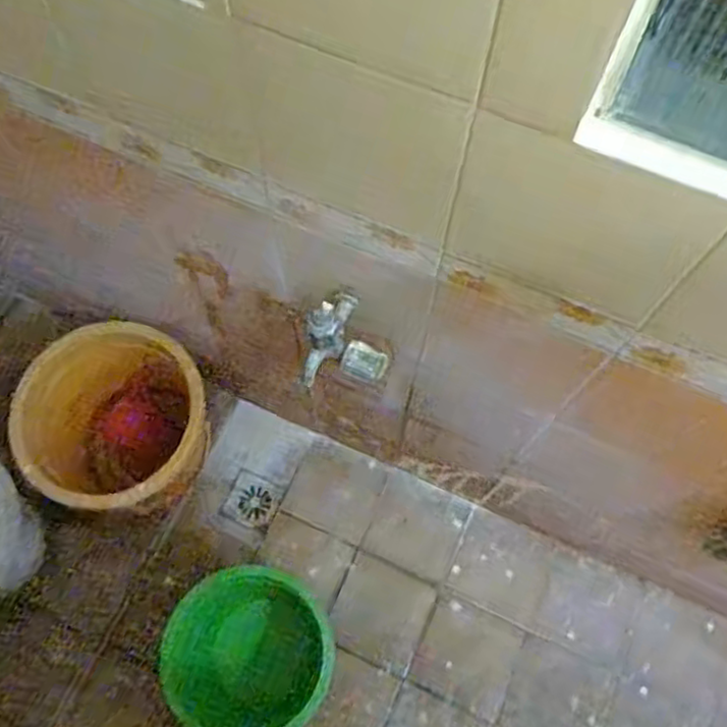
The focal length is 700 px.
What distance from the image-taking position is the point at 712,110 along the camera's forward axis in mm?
452

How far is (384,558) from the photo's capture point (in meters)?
1.501

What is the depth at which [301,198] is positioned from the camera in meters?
1.059

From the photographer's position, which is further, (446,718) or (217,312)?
(446,718)

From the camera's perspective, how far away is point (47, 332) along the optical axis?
1342 mm

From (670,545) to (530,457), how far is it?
0.319m

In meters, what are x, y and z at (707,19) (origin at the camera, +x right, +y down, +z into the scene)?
(0.197, -0.197, 0.402)

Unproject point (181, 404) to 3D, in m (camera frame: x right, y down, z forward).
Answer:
(-0.336, 0.076, 1.299)

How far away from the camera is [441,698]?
140.7 centimetres

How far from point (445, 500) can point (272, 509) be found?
376mm

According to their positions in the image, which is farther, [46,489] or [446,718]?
[446,718]

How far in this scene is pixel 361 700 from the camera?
140.7 cm

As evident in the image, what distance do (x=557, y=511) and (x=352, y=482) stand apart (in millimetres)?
436

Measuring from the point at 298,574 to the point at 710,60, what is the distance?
1.272m

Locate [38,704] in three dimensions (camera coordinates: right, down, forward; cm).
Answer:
(-59.5, 62.3, 128.3)

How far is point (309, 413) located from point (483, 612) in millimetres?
577

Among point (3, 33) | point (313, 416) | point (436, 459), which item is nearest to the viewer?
point (3, 33)

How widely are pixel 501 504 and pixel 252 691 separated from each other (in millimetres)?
615

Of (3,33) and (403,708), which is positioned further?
(403,708)

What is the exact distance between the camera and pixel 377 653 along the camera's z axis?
4.715ft

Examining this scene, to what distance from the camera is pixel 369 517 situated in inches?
59.66

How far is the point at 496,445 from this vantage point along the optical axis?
1448mm

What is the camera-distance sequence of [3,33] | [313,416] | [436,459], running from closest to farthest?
[3,33], [313,416], [436,459]
